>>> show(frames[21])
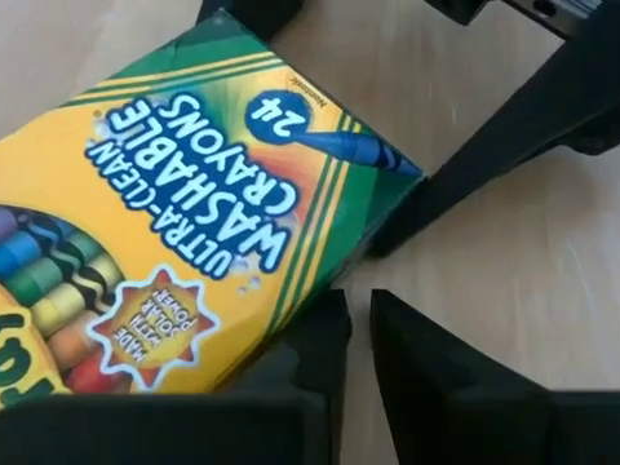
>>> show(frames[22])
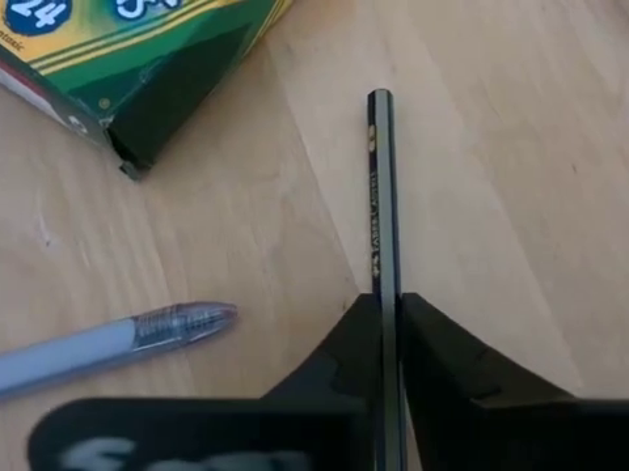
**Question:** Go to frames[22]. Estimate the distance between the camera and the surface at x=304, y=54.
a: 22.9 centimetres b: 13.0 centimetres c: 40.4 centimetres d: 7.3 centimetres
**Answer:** b: 13.0 centimetres

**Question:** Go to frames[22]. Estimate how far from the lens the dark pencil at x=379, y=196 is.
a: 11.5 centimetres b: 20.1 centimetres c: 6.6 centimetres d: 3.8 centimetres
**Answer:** a: 11.5 centimetres

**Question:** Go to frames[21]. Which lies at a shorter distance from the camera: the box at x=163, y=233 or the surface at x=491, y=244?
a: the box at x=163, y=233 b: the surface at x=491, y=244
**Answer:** a: the box at x=163, y=233

